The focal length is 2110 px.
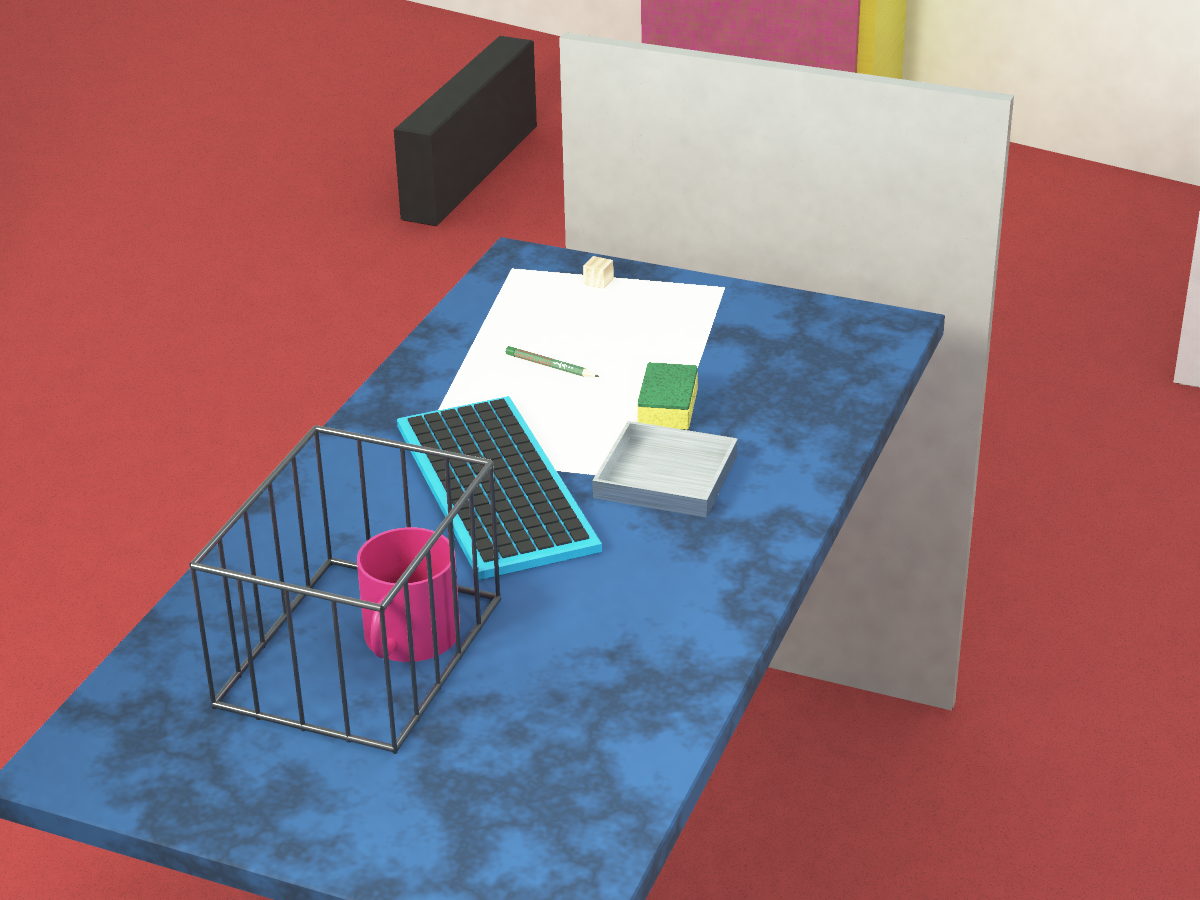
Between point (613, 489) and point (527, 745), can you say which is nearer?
point (527, 745)

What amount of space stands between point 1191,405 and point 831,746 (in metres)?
1.170

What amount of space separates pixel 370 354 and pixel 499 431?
1.778 meters

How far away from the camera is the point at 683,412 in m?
2.300

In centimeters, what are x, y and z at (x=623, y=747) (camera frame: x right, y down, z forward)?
(2.1, 26.5, 188.1)

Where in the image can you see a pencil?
(549, 362)

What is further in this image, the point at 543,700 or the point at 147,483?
the point at 147,483

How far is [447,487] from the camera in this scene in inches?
79.00

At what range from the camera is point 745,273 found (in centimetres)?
287.0

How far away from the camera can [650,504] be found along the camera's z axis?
7.179 feet

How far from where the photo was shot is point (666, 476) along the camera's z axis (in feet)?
7.327

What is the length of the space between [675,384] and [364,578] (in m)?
0.518

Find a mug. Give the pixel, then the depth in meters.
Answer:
(386, 569), 2.029 meters

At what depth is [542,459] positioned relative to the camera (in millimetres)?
2245

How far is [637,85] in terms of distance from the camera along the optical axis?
2.782 metres

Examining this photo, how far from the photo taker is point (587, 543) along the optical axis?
6.943ft

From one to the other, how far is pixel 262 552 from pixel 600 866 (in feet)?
1.857

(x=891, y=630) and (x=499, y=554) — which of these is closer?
(x=499, y=554)

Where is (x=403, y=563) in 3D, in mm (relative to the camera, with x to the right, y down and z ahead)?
(-189, 109, 2033)
